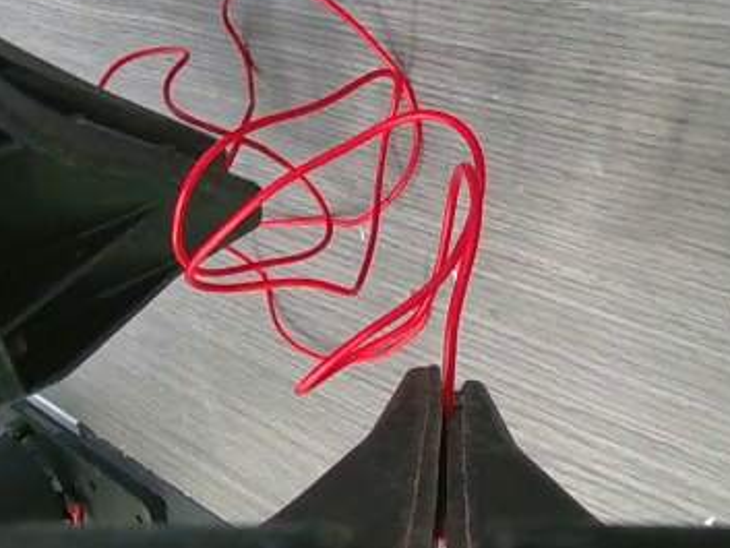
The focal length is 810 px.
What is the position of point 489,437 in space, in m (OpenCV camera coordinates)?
(0.017, 0.022, 0.109)

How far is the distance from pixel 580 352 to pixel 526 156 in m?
0.054

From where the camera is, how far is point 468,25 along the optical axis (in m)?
0.195

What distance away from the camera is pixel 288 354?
29.7 cm

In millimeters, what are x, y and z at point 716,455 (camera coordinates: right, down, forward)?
(87, 45, 191)

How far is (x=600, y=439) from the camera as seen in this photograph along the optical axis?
21.4cm

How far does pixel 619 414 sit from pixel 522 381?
30 mm

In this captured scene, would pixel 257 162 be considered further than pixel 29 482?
No

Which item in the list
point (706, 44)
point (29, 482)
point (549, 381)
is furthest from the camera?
point (29, 482)

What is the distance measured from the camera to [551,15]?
0.180 m

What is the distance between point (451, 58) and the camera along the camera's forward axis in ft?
0.662

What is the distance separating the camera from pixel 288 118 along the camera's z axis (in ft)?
0.789

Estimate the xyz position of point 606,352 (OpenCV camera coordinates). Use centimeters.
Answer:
(6.2, 2.0, 20.3)

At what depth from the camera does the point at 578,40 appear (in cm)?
17.7

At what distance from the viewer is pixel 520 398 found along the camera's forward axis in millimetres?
229

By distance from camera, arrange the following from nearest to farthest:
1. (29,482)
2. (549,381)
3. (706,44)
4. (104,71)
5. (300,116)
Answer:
(706,44) < (549,381) < (300,116) < (104,71) < (29,482)

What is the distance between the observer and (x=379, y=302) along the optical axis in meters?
0.254

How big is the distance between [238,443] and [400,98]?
0.185 meters

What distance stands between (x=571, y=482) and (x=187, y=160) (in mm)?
137

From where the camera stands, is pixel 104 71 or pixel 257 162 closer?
pixel 257 162

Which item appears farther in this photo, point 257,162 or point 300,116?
point 257,162

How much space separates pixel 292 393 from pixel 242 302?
0.038 m

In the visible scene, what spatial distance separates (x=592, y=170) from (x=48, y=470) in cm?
38.2
